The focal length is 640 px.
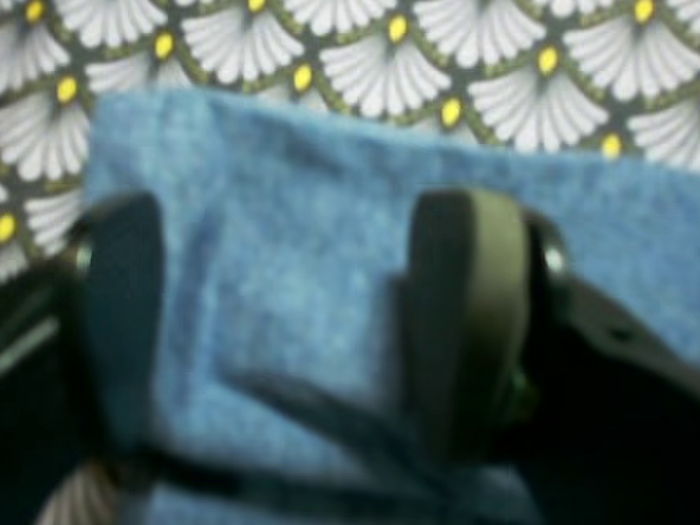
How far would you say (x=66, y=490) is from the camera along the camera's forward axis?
139 millimetres

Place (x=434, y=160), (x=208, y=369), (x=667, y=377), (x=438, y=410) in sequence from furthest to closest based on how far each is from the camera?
1. (x=434, y=160)
2. (x=208, y=369)
3. (x=438, y=410)
4. (x=667, y=377)

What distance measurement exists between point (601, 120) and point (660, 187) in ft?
0.073

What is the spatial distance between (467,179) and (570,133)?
3.0 cm

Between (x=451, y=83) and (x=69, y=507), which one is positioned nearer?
(x=69, y=507)

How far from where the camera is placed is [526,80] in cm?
16.7

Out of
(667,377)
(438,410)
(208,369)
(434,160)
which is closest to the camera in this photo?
(667,377)

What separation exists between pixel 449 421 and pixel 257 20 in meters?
0.125

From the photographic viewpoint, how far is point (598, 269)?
0.484 feet

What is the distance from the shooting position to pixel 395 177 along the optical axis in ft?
0.496

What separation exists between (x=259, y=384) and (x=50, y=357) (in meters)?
0.057

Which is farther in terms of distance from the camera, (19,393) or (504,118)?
(504,118)

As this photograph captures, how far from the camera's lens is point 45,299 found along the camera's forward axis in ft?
0.265

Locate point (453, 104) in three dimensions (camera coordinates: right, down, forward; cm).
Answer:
(2.5, -3.9, 16.5)

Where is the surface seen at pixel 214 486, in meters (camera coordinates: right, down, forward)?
(-0.029, 0.048, 0.135)

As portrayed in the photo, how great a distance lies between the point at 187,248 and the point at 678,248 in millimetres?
109

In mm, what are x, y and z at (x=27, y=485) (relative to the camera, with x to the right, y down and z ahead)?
(-42, 29, 79)

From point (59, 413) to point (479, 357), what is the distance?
5.8cm

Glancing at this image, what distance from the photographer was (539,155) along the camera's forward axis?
0.158 meters

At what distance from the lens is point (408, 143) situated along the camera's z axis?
0.512 feet

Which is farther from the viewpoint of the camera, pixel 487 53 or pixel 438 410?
pixel 487 53

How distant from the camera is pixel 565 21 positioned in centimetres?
17.1

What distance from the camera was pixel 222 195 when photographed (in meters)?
0.146
